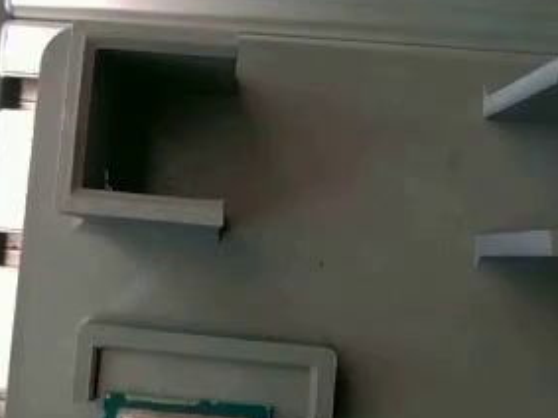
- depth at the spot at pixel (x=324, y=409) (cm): 18
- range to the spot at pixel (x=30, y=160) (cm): 18
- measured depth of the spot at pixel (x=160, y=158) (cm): 19
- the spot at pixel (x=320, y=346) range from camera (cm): 19
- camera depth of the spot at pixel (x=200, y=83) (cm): 18
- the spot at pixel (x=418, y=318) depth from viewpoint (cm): 19
